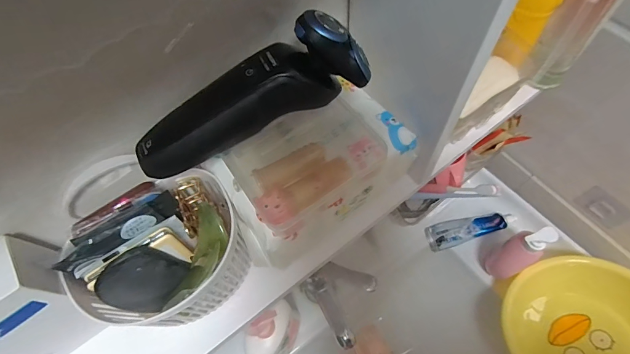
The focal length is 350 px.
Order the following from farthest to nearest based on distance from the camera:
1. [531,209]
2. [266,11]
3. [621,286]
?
1. [531,209]
2. [621,286]
3. [266,11]

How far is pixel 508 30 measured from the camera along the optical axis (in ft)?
1.143

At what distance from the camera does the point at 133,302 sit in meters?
0.257

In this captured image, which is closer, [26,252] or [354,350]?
[26,252]

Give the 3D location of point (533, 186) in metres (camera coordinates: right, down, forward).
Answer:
(0.411, 0.018, 0.657)

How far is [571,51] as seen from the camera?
347 millimetres

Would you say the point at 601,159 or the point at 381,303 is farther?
the point at 381,303

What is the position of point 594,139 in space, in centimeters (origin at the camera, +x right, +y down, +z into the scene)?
(41.2, -5.6, 51.8)

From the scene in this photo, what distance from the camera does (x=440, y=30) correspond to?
206mm

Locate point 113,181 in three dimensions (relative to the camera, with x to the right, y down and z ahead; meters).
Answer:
(-0.140, 0.003, 0.244)

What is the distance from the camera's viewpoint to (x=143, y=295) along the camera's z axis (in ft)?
0.845

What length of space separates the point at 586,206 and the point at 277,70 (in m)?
0.625

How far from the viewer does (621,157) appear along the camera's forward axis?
0.499 metres

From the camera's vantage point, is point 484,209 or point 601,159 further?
point 484,209

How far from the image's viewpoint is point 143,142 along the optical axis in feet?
0.714

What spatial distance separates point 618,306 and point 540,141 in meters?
0.277

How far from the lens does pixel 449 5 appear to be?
19.1cm

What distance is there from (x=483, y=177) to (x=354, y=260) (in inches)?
11.84

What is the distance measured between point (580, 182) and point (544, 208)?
0.335 feet

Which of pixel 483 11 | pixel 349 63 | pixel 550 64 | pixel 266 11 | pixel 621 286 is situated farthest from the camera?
pixel 621 286

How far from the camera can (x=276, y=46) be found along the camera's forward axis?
0.715 ft

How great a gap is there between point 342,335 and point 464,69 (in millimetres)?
411

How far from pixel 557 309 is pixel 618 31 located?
1.417 ft
